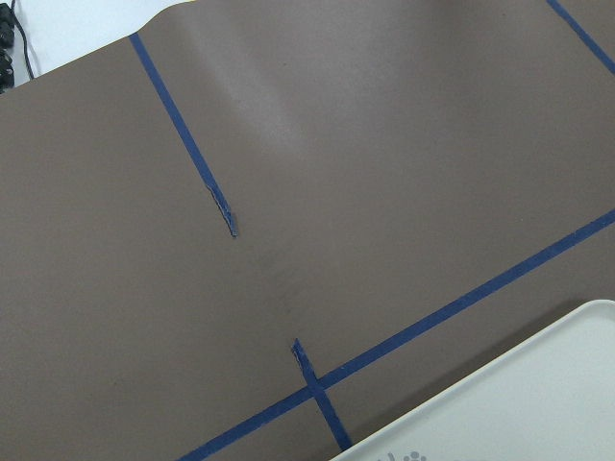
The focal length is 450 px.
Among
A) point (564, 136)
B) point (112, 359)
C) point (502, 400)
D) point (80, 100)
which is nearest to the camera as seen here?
point (502, 400)

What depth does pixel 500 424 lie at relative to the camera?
0.349 meters

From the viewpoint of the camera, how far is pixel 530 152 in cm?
41.7

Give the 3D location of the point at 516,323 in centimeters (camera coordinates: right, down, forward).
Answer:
(17.4, 7.5, 37.3)

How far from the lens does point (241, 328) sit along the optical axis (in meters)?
0.381

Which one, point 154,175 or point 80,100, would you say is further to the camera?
point 80,100

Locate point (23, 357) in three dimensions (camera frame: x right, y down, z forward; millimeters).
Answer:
(-244, 107, 381)

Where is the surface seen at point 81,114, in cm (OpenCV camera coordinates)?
(-22.8, -11.9, 44.8)

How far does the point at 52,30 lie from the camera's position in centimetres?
51.2

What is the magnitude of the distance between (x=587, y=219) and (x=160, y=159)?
39.5 cm

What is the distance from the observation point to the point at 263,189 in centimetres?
41.7

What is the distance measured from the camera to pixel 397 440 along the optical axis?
348 mm

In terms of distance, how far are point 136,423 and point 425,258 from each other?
27.7 cm

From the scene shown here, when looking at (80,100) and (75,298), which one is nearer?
(75,298)

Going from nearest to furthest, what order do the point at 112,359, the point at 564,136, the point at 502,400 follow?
the point at 502,400 → the point at 112,359 → the point at 564,136

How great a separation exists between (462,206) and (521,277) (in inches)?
3.07

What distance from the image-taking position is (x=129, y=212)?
416 mm

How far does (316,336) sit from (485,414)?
14.6cm

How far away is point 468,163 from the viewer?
416mm

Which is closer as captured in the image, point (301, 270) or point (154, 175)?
point (301, 270)

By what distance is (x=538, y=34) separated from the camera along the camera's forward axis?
45.5cm

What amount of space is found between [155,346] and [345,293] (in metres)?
0.168

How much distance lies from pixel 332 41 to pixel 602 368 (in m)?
0.387
